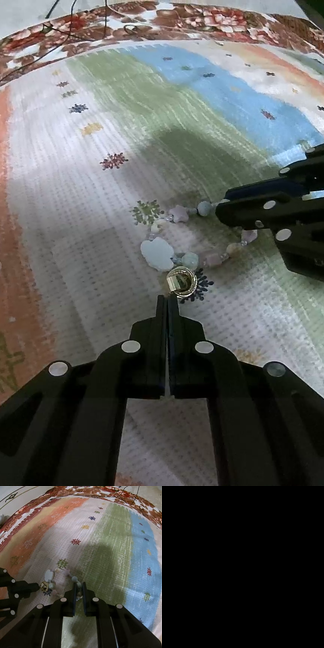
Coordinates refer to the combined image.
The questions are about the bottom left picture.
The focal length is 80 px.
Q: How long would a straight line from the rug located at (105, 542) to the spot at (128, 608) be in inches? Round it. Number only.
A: 6
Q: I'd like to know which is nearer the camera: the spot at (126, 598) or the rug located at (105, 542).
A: spot at (126, 598)
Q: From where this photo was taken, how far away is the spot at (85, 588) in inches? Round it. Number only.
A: 4
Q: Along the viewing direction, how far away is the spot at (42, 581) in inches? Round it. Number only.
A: 5
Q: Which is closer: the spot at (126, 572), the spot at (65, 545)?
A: spot at (126, 572)
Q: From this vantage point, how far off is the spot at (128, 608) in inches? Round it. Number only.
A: 4
